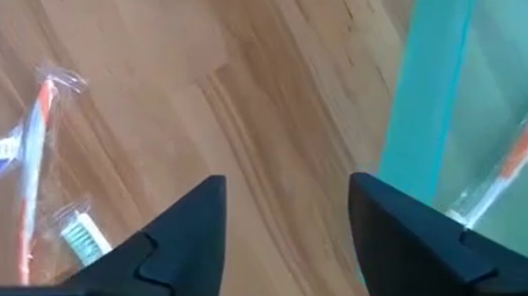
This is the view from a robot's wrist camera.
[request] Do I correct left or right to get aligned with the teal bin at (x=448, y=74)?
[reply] right
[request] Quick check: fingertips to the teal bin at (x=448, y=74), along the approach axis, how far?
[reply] 96 millimeters
